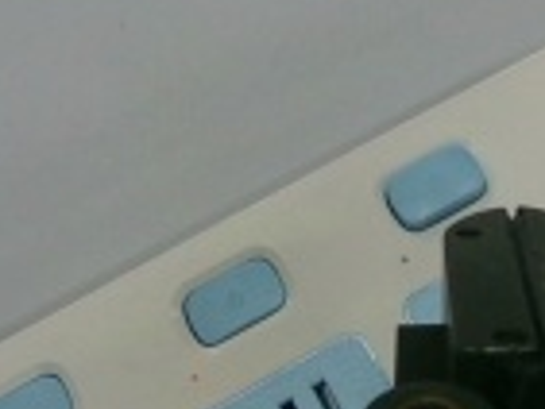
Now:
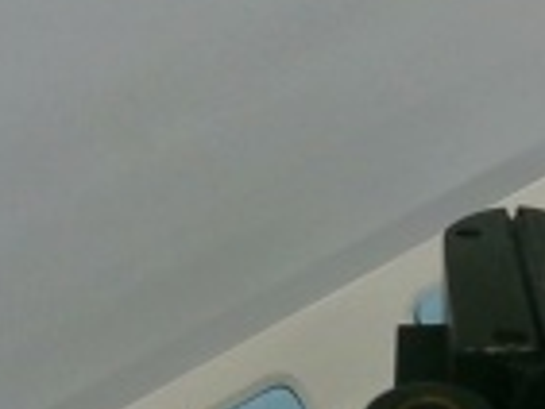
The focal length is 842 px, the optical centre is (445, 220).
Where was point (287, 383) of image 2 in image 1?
[266, 256]
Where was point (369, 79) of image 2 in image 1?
[344, 0]
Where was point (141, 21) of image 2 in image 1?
out of view
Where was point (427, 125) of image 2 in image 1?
[400, 41]
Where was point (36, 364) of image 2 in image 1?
[28, 266]
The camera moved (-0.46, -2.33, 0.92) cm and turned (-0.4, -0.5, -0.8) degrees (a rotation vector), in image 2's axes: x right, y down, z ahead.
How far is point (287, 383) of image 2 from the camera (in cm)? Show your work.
In image 1: (266, 256)
Lens distortion: small
With the camera's turn undone = (266, 256) rotated by (0.4, 0.5, 0.8) degrees = (273, 248)
Shift in y = 248 - 383 = -135 px
Pixels from centre = 248 - 220 = 28 px
Depth = (focal length · move down - pixels from centre · move ahead) / shift = (842 · (-2.33) - 28 · 0.92) / (-135) = (-1961.86 - 25.76) / (-135) = -1987.62 / (-135) = 14.7 cm
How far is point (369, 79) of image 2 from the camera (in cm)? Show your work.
In image 1: (344, 0)
Lens distortion: small
With the camera's turn undone = (344, 0) rotated by (0.4, 0.5, 0.8) degrees = (354, -7)
Shift in y = -7 - 79 = -86 px
Pixels from centre = -7 - 220 = -227 px
Depth = (focal length · move down - pixels from centre · move ahead) / shift = (842 · (-2.33) - (-227) · 0.92) / (-86) = (-1961.86 - (-208.84)) / (-86) = -1753.02 / (-86) = 20.4 cm
